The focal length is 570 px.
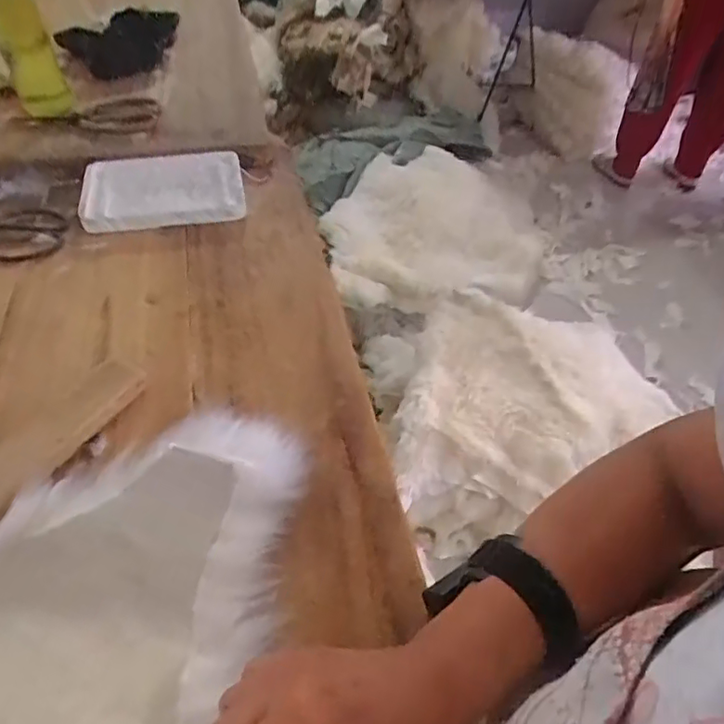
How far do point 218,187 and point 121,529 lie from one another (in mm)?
464

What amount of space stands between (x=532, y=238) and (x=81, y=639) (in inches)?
87.02

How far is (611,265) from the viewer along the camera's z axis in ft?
8.152

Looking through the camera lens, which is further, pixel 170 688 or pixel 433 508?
pixel 433 508

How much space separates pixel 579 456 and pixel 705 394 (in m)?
0.776

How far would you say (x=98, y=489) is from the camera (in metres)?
0.434

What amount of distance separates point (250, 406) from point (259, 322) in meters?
0.113

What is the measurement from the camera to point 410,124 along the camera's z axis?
2.734 metres

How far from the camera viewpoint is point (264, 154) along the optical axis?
2.636 ft

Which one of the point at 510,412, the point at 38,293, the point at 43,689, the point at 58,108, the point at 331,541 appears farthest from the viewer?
the point at 510,412

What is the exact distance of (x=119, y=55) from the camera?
1.014 meters

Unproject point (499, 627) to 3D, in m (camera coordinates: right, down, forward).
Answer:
(0.071, 0.136, 0.293)

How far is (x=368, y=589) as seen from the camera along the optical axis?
40.3cm

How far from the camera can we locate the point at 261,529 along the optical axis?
418 mm

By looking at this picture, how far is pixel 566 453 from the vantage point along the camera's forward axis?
119.4 cm

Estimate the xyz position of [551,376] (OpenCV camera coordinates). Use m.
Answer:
(0.420, 0.032, 1.270)

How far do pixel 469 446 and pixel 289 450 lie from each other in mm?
802

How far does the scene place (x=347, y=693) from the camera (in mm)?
268

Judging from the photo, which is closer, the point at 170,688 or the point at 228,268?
the point at 170,688

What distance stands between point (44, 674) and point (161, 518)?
0.112 metres

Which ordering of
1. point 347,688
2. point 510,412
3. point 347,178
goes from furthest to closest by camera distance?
point 347,178
point 510,412
point 347,688

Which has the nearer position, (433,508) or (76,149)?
(76,149)

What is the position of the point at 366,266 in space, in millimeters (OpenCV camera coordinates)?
(14, -324, 1951)
